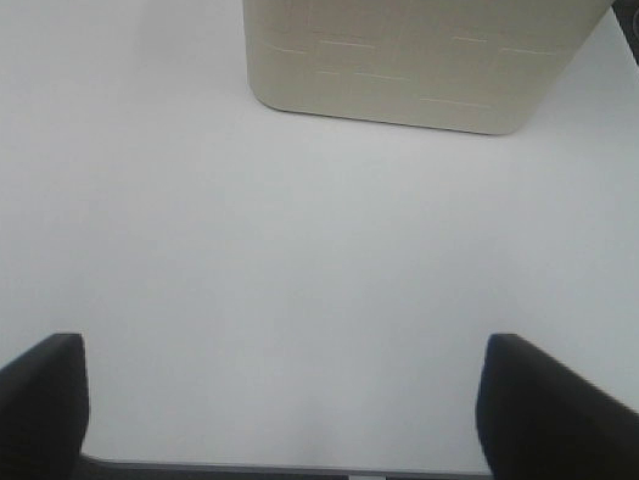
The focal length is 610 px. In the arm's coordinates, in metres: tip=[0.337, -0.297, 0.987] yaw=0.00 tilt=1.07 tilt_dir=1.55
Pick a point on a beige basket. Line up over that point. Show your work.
Beige basket: at (430, 33)
Spot straight below the gripper: below the image
Offset right in the image ≈ 0.100 m
Offset up in the image ≈ 0.279 m
Image right, in the arm's axes = (cos(yaw), sin(yaw)) = (cos(0.00), sin(0.00)) = (1.000, 0.000)
Image up, in the arm's axes = (-sin(yaw), cos(yaw)) = (0.000, 1.000)
Move = offset right × image right + offset up × image up = 0.100 × (1.000, 0.000) + 0.279 × (0.000, 1.000) = (0.100, 0.279) m
Target = tip + move = (0.337, -0.297) + (0.100, 0.279) = (0.437, -0.018) m
Distance to move = √(0.100² + 0.279²) = 0.296 m
Lined up before moving (within 0.02 m)? 0.296 ≥ 0.02, so no
